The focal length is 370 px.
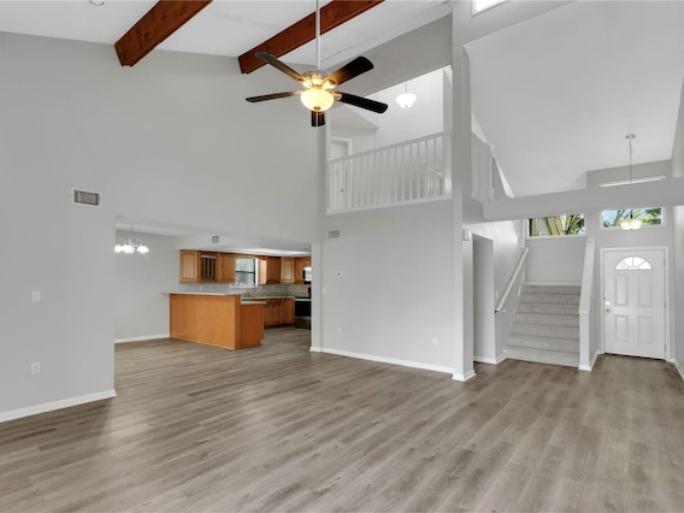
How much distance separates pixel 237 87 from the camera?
18.3ft

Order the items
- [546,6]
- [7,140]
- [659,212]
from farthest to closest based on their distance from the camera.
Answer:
[659,212] → [546,6] → [7,140]

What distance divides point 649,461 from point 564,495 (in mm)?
1006

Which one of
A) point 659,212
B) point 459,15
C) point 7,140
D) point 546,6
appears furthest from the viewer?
point 659,212

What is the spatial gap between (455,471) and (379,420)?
1049mm

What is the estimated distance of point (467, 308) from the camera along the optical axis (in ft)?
16.8

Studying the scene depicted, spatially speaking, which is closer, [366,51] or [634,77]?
[634,77]

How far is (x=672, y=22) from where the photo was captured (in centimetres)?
401

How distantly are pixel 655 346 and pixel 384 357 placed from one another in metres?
4.71

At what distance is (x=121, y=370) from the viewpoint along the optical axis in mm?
5580

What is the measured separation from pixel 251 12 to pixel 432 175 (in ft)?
12.2

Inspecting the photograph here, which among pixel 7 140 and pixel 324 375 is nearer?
pixel 7 140

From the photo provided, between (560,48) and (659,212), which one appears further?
(659,212)

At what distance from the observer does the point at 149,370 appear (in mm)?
5609

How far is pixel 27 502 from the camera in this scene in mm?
2323

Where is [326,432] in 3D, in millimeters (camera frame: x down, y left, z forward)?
(1574, 131, 3320)

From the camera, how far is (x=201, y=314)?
804cm

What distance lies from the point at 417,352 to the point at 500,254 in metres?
2.33

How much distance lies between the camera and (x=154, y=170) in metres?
4.67

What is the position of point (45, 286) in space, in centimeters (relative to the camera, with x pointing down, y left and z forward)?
(30, 304, 390)

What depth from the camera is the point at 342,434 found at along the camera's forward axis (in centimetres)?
330

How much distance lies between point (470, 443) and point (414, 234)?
3.27m

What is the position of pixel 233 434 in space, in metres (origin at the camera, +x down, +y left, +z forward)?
(1.57, 0.96, 3.31)
